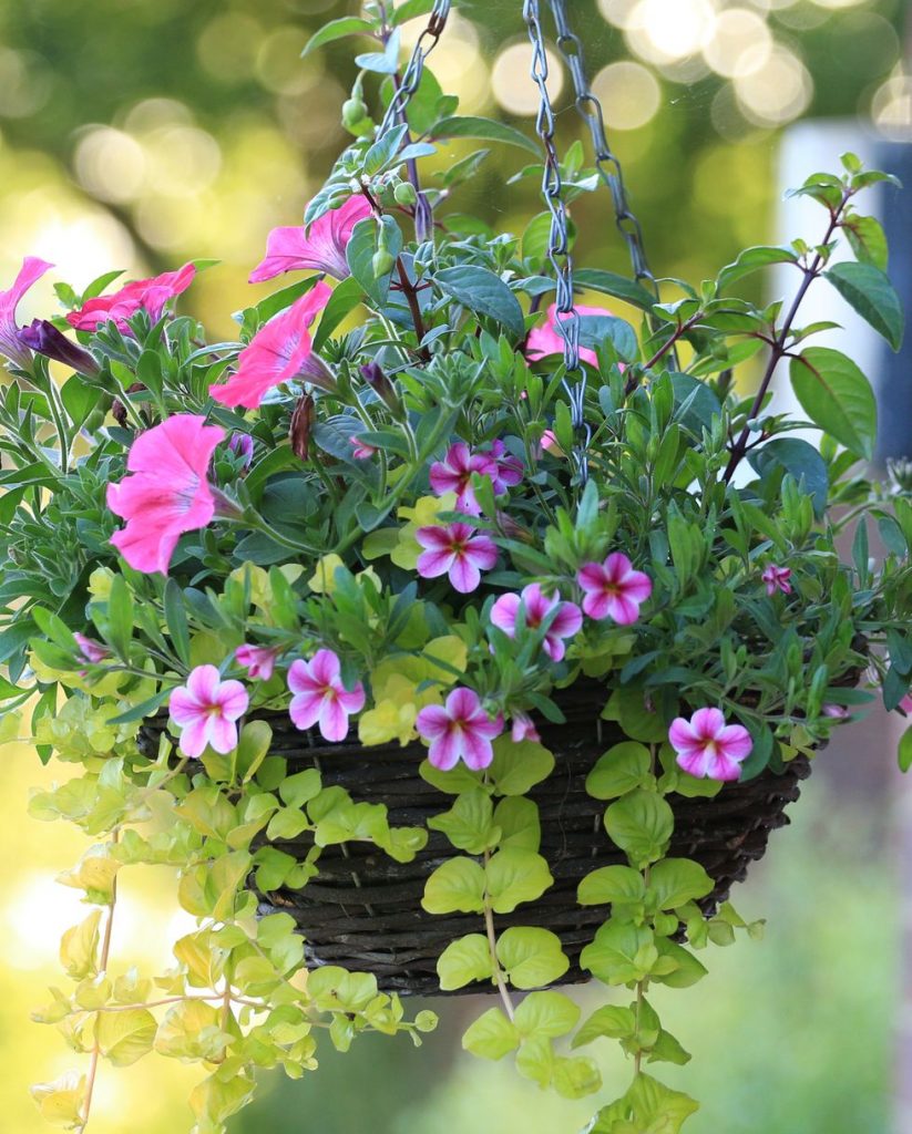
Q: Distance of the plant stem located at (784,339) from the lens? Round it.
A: 37 inches
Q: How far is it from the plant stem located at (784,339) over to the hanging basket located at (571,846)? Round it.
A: 11 inches
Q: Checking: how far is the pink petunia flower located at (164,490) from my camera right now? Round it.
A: 31 inches
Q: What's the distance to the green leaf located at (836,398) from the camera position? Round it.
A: 38 inches
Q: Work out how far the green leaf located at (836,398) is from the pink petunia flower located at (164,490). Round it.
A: 15 inches
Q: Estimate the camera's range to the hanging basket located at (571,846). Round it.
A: 33 inches
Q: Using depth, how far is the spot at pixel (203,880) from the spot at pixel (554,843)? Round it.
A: 6 inches
